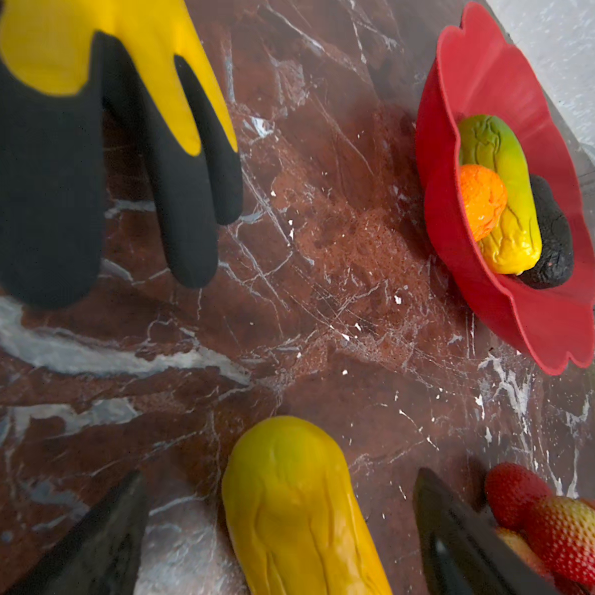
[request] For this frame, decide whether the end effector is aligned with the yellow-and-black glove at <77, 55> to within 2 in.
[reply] No.
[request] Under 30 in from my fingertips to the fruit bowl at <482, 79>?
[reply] Yes.
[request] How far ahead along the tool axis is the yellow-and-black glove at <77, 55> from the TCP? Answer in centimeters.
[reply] 3 cm.
